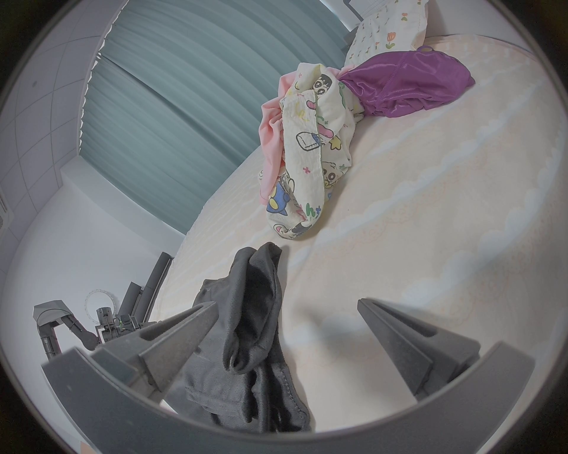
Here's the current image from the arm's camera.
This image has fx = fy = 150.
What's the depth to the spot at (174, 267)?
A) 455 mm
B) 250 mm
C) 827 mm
C

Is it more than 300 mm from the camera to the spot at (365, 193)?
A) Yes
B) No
B

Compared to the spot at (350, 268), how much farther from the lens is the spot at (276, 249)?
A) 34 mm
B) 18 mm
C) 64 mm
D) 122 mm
C

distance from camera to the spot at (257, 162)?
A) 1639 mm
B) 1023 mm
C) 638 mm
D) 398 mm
C

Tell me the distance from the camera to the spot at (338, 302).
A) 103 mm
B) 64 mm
A

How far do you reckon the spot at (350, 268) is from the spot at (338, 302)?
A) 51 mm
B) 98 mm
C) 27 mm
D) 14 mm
C

